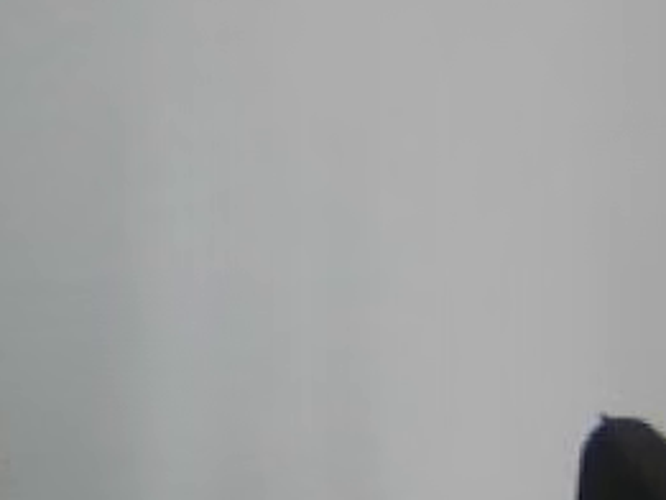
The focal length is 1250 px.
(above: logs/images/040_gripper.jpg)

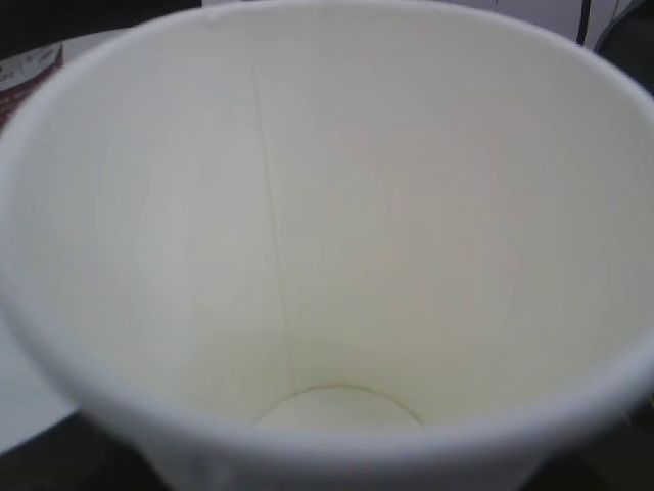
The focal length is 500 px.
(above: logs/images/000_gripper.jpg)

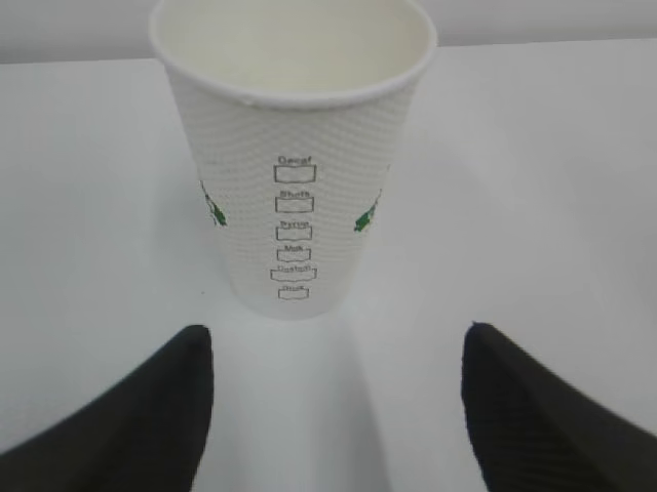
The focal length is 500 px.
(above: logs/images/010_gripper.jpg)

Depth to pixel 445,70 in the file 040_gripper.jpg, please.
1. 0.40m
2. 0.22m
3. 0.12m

1

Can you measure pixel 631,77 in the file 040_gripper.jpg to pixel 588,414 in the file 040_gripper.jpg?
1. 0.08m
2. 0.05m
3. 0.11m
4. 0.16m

3

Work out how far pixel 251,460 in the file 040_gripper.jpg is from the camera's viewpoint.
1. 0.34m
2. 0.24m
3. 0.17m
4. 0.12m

1

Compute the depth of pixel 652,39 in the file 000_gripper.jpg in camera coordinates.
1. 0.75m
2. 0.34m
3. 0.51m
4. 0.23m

2

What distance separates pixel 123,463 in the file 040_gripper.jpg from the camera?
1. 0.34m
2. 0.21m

1

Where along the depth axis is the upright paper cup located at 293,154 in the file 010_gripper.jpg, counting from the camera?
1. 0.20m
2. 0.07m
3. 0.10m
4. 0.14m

4

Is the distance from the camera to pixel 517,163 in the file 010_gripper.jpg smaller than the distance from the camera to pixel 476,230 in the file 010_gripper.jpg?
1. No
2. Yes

1

